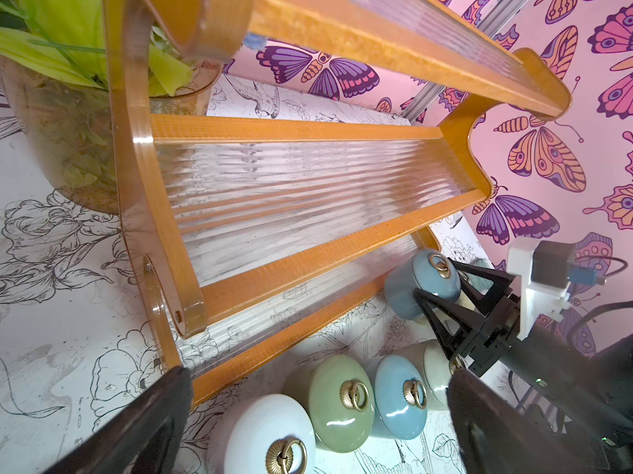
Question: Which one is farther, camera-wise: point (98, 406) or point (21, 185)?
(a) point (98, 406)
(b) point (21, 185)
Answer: b

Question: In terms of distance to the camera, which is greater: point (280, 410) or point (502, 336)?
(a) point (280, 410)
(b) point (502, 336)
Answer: b

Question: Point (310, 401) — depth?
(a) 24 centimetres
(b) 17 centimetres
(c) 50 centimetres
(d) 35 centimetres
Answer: a

